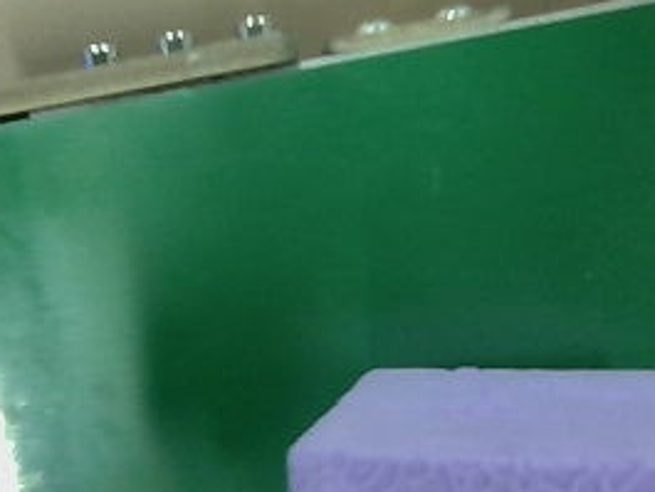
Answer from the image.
Q: Range to the point at (156, 260)? Use cm. A rough figure will do. Leave out the unit.
A: 20
Q: Need the farther of the point at (507, 349) and the point at (465, 485) from the camera.
A: point at (507, 349)
Q: Work out how far the point at (463, 325) is from the camera's viewpoint. Use cm. A rough figure will do. Leave out the unit.
A: 20
Q: How far apart, point to point, are the point at (354, 312) and the point at (283, 13)? Use cm. A rough figure will do. Leave out the unit.
A: 9
Q: Which one is more in the foreground, the point at (283, 13) or the point at (354, 312)?
A: point at (354, 312)
